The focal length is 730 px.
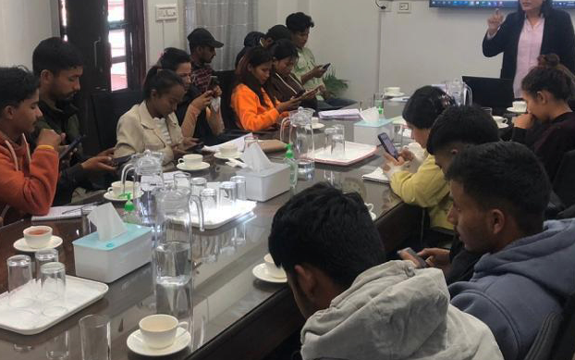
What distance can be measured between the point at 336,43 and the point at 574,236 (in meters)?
5.48

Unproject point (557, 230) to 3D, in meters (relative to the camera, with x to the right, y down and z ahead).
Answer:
(0.59, 0.11, 1.60)

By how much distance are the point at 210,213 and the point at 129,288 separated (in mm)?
589

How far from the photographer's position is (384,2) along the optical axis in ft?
21.6

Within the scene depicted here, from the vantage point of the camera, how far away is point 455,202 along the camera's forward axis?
179cm

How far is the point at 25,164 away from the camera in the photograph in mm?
2574

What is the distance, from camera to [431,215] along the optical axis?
2740 millimetres

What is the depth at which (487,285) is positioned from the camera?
1.47 m

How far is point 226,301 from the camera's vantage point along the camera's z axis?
1759mm

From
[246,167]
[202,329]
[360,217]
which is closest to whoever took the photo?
[360,217]

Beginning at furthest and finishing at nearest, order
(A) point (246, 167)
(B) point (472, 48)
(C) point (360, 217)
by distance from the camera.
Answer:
1. (B) point (472, 48)
2. (A) point (246, 167)
3. (C) point (360, 217)

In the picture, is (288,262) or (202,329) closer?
(288,262)

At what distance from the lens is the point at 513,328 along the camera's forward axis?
53.6 inches

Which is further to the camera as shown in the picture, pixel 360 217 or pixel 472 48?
pixel 472 48

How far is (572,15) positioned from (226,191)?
4.34 metres

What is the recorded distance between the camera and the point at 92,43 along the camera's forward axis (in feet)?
14.6

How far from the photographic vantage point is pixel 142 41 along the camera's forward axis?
16.7 feet

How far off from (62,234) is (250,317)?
78cm

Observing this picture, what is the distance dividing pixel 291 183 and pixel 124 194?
62 centimetres

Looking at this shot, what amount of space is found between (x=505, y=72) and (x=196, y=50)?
80.6 inches

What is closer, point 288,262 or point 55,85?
point 288,262

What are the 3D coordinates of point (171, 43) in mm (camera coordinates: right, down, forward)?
(-851, -995, 5338)

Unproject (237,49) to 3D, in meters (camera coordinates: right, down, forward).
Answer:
(-0.41, -1.06, 5.97)
